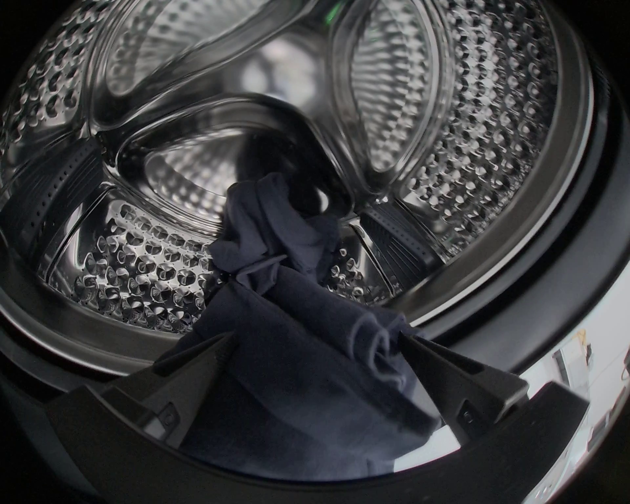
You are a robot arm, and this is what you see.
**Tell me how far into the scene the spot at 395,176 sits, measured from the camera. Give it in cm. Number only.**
26.6

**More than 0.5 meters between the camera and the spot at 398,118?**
No.

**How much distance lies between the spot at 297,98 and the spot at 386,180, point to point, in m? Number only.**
0.197

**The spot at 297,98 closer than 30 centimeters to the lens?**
Yes.

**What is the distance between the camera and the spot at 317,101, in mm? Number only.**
149

